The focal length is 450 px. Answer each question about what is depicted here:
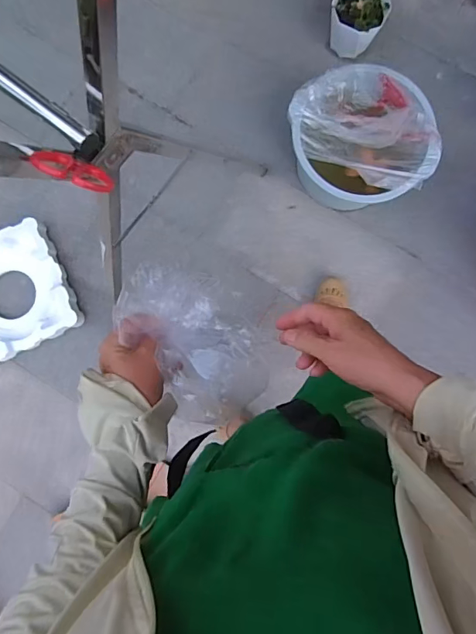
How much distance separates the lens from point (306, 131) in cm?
118.0

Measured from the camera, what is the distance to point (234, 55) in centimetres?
146.4

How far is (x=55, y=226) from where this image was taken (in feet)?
4.677

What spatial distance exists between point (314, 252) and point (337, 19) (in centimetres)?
70.4

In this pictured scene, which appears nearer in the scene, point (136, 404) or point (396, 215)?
point (136, 404)

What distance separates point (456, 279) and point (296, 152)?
629mm

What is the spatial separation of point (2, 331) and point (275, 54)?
1259 mm

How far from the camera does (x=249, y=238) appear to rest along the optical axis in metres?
1.435

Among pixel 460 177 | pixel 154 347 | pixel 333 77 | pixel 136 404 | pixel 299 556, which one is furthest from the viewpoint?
pixel 460 177

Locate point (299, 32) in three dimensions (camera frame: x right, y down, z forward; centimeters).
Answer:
(20.9, -96.0, 144.1)

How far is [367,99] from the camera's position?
1.227 m

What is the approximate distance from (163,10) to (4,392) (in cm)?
137.3

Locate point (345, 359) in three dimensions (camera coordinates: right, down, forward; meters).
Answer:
(0.096, 0.037, 0.403)

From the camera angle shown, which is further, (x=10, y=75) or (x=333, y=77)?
(x=333, y=77)

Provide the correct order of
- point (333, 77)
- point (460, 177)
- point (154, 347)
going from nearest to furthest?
point (154, 347) < point (333, 77) < point (460, 177)

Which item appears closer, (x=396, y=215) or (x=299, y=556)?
(x=299, y=556)

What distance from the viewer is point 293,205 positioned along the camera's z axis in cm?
141.7

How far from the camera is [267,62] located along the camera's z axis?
1448 millimetres

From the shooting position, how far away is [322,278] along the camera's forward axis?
1.446 metres

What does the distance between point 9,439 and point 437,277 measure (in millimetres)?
1415

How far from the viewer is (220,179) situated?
1406 millimetres

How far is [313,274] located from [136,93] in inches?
32.88

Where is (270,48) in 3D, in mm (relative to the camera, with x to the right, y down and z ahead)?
(111, -912, 1453)
